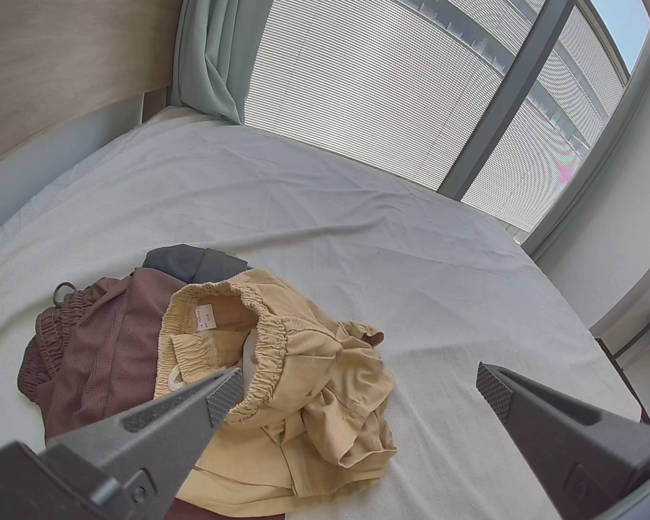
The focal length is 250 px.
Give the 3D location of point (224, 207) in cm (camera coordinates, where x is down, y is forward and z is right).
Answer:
(-11.0, 51.6, -21.8)

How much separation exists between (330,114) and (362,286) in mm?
938

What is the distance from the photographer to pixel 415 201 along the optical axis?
1027 millimetres

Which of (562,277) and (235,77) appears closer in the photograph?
(235,77)

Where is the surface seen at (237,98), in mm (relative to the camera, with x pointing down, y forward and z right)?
(-658, 893, -375)

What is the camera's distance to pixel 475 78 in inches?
38.96

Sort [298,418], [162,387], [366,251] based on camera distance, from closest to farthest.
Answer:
[162,387] → [298,418] → [366,251]

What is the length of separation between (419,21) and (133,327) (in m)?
1.421

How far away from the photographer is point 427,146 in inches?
49.34

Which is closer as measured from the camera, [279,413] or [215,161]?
[279,413]

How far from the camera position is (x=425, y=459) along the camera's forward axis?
276 mm

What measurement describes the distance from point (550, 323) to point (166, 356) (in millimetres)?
1063

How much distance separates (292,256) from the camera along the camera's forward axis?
0.488 meters

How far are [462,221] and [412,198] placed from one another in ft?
0.965

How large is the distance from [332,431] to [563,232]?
2.253 metres

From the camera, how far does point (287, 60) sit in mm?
873

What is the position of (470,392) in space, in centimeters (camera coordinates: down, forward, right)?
(24.8, 38.0, 26.0)

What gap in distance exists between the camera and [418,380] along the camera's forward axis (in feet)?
1.222

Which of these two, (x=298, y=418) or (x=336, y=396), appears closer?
(x=298, y=418)

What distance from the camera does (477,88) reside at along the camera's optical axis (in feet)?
3.379

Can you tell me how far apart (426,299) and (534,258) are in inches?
72.29

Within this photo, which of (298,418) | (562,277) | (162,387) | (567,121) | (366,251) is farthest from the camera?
(562,277)

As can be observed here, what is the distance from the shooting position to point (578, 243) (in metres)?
1.320
